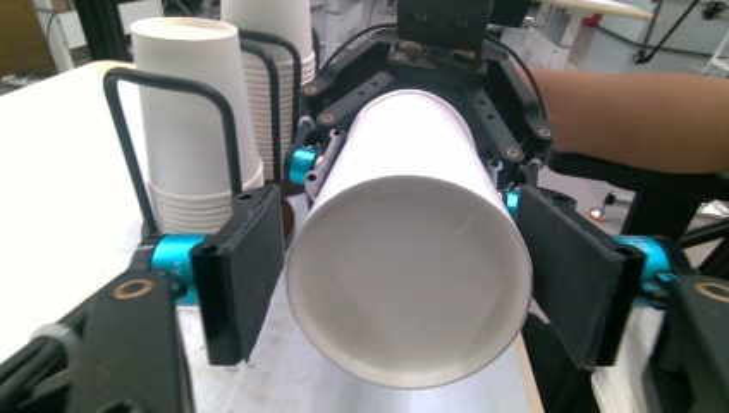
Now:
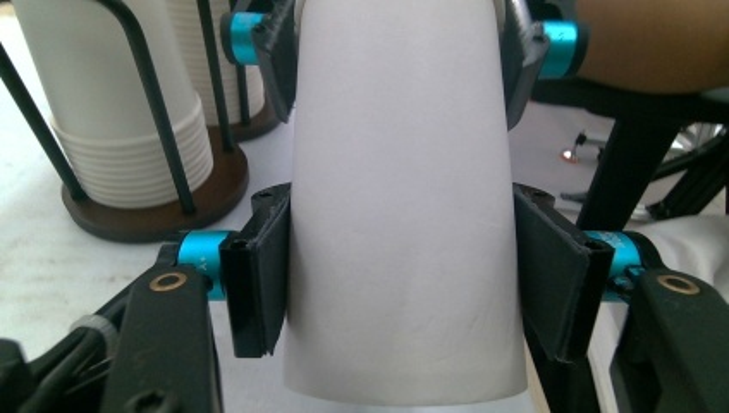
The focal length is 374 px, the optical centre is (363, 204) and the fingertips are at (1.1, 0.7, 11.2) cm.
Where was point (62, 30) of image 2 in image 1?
[173, 113]
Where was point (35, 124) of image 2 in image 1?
[135, 178]
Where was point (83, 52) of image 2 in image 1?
[185, 130]
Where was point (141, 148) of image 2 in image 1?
[216, 202]
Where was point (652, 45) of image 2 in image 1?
[664, 133]
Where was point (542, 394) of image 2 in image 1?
out of view
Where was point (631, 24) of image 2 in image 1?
[643, 116]
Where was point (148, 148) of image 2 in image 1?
[221, 202]
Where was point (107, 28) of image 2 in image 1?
[208, 114]
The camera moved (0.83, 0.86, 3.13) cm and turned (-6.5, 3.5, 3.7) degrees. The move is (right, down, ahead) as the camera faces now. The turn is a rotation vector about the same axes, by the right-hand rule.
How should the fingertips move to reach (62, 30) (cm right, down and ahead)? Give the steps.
In image 1: (173, 113)
Lens distortion: small
With the camera's turn undone = (173, 113) rotated by (6.5, -3.5, -3.7) degrees = (129, 77)
Disparity in x = 129 - 62 = 67 px
Pixels from centre = 129 - 363 = -234 px
Depth = (focal length * move right - pixels from centre * move ahead) / disparity = (374 * 0.83 - (-234) * 3.13) / 67 = (310.42 - (-732.42)) / 67 = 1042.84 / 67 = 15.6 cm
Right of the camera ~ -12.7 cm
Down from the camera ~ -7.3 cm
From the fingertips = (right, down, depth) - fingertips = (-12.7, -7.3, 15.6) - (1.1, 0.7, 11.2) = (-13.8, -8.0, 4.4) cm
Would the fingertips close on that exact spot? no
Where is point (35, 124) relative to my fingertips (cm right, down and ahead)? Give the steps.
In image 1: (135, 178)
Lens distortion: small
With the camera's turn undone = (135, 178) rotated by (6.5, -3.5, -3.7) degrees = (97, 149)
Disparity in x = 97 - 35 = 62 px
Pixels from centre = 97 - 363 = -266 px
Depth = (focal length * move right - pixels from centre * move ahead) / disparity = (374 * 0.83 - (-266) * 3.13) / 62 = (310.42 - (-832.58)) / 62 = 1143 / 62 = 18.4 cm
Right of the camera ~ -16.3 cm
Down from the camera ~ -4.0 cm
From the fingertips = (right, down, depth) - fingertips = (-16.3, -4.0, 18.4) - (1.1, 0.7, 11.2) = (-17.4, -4.7, 7.2) cm
Would the fingertips close on that exact spot? no
